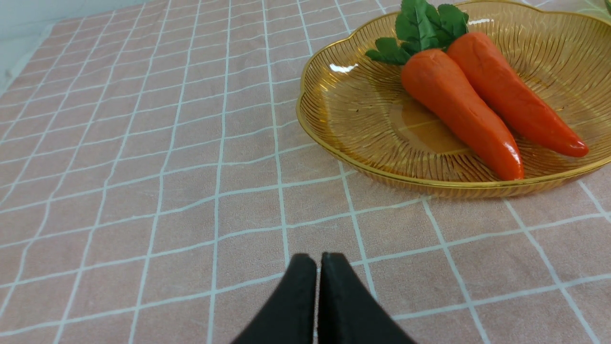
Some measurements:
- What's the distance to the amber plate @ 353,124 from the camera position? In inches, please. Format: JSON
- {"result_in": 14.1}
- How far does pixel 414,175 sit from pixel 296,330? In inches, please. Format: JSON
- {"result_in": 9.5}
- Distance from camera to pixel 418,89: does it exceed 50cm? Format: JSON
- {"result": false}
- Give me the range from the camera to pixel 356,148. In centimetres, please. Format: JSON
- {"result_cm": 33.4}
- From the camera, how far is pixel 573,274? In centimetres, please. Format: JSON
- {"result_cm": 23.3}
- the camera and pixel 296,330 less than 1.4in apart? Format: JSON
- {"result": false}
